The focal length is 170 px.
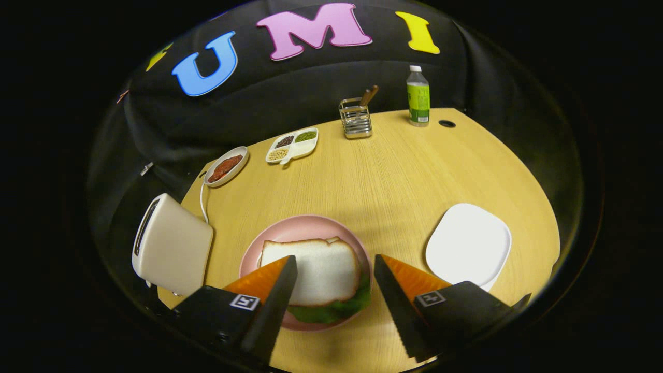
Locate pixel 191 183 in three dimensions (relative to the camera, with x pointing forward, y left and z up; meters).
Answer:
(0.749, 0.877, 0.071)

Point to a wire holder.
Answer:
(356, 118)

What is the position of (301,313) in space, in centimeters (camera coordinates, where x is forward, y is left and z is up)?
(15.9, 4.4, -17.5)

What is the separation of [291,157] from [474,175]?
44.5 centimetres

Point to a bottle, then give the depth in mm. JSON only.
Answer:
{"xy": [418, 97], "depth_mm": 344}

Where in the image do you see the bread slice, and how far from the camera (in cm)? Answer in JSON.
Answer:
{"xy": [316, 272], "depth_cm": 19.9}

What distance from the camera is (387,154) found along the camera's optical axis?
0.371 m

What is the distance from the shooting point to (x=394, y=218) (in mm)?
257

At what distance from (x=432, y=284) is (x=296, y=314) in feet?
0.575

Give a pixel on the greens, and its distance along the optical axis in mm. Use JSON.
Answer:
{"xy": [336, 308], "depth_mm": 159}

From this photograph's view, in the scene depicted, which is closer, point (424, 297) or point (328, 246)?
point (424, 297)

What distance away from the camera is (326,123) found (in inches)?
22.79

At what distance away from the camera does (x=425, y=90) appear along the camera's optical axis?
1.061 ft

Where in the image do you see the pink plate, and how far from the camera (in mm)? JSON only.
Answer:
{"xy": [305, 228], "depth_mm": 270}

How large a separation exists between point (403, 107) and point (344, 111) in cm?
35.9

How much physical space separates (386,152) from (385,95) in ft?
1.226

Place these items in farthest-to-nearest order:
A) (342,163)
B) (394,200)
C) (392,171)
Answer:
(342,163), (392,171), (394,200)

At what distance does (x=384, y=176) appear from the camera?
0.326m

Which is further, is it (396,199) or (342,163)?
(342,163)

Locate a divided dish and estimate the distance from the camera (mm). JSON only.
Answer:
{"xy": [292, 145], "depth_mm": 476}

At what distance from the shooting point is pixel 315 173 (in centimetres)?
38.2

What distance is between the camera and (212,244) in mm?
299

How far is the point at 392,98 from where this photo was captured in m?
0.548
